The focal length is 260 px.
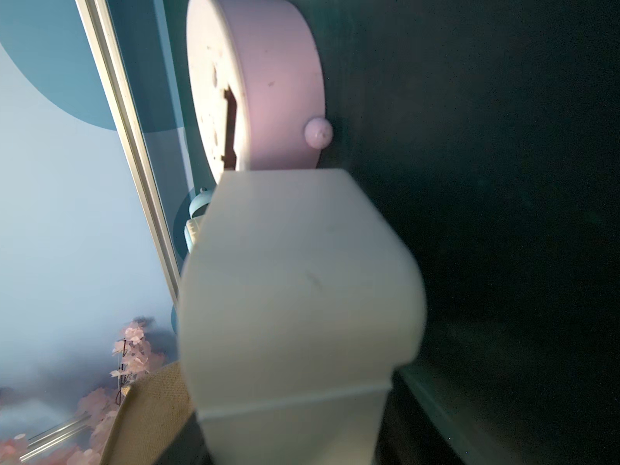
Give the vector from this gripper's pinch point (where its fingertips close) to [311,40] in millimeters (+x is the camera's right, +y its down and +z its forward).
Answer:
(5, -116, 1)

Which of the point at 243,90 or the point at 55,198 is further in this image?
the point at 55,198

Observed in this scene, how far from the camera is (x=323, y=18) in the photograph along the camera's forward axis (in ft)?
0.30

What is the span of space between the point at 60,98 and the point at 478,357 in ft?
1.79

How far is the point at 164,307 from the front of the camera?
71.3 cm

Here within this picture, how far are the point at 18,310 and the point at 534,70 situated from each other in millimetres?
802

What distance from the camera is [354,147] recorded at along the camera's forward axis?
0.311 ft

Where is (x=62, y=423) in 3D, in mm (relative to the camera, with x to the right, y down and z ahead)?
(-711, 512, 723)

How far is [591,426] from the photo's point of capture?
59 mm

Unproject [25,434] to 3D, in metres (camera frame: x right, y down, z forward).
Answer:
(-0.769, 0.511, 0.677)

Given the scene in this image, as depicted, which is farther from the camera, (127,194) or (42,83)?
(127,194)

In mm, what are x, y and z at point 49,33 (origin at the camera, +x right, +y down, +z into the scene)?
(-340, -241, 315)

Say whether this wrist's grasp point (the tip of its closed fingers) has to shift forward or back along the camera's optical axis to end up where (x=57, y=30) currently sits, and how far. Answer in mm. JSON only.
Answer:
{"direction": "forward", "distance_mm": 220}

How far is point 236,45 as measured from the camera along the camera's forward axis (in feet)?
0.28

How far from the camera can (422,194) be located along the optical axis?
7.8 cm

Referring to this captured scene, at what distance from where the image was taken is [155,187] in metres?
0.47

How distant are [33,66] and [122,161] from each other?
0.16 m

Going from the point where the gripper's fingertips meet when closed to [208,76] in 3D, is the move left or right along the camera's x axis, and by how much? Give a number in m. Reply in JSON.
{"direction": "left", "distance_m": 0.041}

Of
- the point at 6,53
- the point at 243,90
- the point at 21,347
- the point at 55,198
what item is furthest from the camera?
the point at 21,347

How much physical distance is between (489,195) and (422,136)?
2.3 centimetres

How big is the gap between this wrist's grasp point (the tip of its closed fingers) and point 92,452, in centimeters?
70.0

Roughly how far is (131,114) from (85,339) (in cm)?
56.3

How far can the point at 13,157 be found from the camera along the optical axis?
0.37 metres

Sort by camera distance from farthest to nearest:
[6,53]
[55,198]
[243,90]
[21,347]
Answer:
1. [21,347]
2. [55,198]
3. [6,53]
4. [243,90]

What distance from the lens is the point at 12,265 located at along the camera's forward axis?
455 millimetres

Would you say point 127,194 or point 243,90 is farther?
point 127,194

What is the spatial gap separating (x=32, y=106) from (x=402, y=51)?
1.702ft
